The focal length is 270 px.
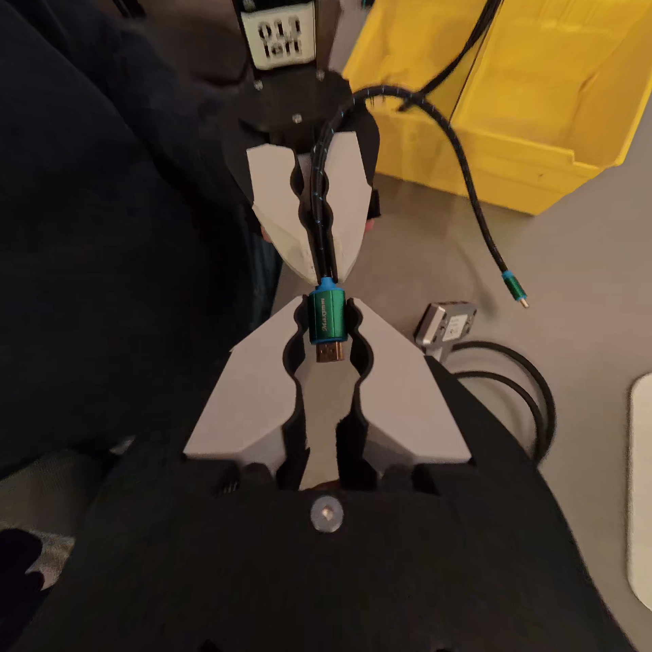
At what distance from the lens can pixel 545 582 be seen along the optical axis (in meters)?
0.04

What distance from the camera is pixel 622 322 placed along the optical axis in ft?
0.97

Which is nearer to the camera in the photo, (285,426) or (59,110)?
(285,426)

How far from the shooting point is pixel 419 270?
0.34 meters

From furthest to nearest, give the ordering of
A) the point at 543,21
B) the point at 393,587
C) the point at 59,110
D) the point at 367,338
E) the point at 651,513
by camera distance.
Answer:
the point at 543,21 > the point at 651,513 > the point at 59,110 > the point at 367,338 > the point at 393,587

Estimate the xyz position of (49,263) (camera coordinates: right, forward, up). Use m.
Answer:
(-0.196, 0.194, 0.044)

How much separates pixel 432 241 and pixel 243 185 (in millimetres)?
263

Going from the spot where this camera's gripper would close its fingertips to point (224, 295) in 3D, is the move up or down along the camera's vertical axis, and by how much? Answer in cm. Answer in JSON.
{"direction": "up", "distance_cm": 2.6}

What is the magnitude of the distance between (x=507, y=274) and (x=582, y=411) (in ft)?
0.55

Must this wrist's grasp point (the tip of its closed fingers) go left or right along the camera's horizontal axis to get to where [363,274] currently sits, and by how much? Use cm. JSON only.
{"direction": "right", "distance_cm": 4.8}

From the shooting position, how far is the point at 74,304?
0.21m

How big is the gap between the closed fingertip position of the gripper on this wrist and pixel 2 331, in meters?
0.20

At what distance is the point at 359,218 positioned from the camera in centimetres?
14.2

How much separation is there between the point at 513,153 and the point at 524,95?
18.8cm

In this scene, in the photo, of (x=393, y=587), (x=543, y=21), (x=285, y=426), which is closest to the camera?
(x=393, y=587)

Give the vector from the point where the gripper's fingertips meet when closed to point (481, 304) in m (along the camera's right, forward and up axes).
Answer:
(0.183, 0.169, 0.010)

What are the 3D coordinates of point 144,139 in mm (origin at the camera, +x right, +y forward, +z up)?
(-192, 289, 198)

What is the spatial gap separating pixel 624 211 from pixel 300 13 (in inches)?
15.56

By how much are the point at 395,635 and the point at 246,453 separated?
0.04 m

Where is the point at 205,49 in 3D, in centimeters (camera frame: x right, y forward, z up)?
(-14.9, 33.8, 34.2)

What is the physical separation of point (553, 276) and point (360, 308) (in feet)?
1.05

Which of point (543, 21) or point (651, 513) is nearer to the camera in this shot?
point (651, 513)

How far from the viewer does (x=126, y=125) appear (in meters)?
0.26

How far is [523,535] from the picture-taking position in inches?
1.99

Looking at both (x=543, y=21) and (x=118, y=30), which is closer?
(x=118, y=30)

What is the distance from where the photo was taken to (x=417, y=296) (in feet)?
1.09

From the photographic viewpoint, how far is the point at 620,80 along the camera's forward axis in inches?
10.58
